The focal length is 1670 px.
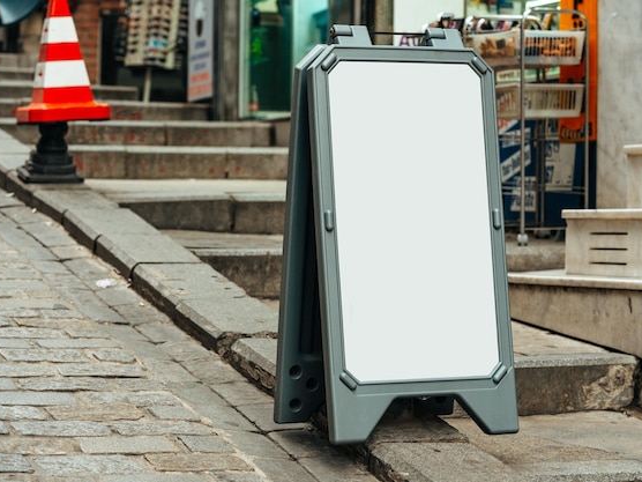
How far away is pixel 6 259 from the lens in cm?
806

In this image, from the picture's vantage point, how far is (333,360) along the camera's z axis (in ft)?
15.9

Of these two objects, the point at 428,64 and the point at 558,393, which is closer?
the point at 428,64

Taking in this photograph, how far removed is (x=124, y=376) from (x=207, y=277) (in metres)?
1.60

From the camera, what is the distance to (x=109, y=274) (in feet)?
25.8

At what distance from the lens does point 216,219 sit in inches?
379

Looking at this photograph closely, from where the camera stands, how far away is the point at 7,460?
4656 mm

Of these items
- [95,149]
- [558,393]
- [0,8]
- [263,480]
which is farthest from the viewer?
[0,8]

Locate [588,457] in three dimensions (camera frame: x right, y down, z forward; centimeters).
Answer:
(87, 70, 539)

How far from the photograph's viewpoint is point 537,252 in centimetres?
861

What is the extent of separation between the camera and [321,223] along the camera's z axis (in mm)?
4885

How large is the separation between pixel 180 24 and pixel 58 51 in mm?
9051

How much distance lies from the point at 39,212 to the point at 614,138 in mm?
3273

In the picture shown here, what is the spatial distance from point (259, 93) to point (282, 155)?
358 centimetres

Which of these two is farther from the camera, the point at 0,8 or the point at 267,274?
the point at 0,8

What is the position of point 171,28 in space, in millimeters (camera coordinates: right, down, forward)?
(-1686, -2396, 18806)

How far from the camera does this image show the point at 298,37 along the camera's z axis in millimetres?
15332

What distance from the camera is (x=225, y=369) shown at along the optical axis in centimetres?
625

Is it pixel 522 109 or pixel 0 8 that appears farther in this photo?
pixel 0 8

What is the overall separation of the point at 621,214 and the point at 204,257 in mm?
2118

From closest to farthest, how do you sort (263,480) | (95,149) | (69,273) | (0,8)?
(263,480) < (69,273) < (95,149) < (0,8)

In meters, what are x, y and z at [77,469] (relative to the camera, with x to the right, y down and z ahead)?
(-0.68, 0.64, 4.64)

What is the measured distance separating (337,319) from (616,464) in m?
0.96
